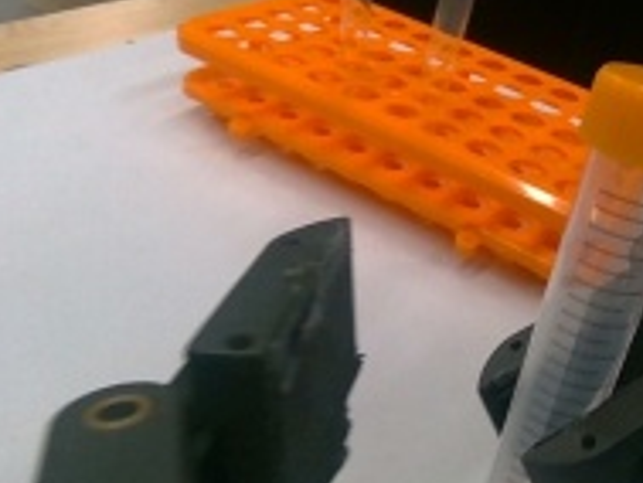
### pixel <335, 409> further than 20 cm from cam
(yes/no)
No

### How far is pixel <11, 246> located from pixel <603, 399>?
Around 26.4 cm.

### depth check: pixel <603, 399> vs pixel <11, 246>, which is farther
Pixel <11, 246>, I'd say.

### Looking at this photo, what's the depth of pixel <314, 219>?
Roughly 35.4 cm from the viewpoint.

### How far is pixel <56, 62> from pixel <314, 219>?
I get 20.0 cm.

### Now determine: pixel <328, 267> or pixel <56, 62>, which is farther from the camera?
It's pixel <56, 62>.

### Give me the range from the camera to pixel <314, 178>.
Its depth is about 38.1 cm.

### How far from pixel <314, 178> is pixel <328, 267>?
Around 29.1 cm, point to point.

